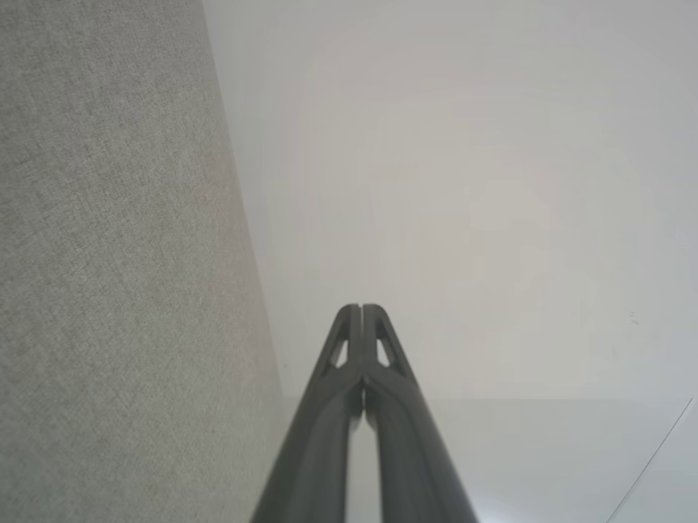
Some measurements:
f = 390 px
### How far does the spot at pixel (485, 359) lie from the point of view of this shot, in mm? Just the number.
715

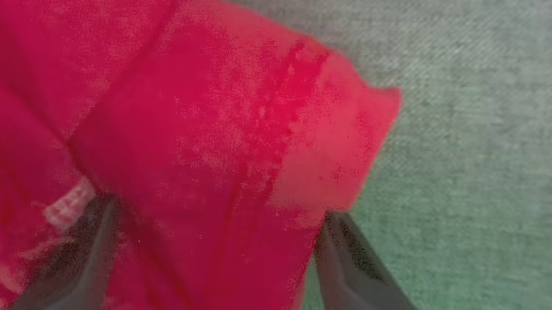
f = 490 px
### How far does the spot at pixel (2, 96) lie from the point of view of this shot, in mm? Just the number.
83

